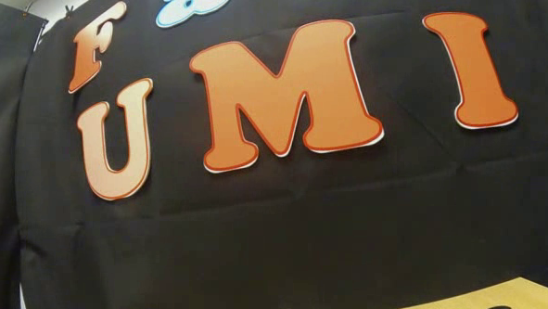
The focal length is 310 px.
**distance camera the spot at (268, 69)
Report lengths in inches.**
22.2 in

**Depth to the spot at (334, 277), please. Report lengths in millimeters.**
501 mm

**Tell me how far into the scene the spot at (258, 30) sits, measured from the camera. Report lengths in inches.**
23.1 in

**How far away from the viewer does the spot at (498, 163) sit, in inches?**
17.4 in

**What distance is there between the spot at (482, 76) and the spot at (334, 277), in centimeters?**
53.6 cm

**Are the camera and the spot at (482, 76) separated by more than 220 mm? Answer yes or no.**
Yes

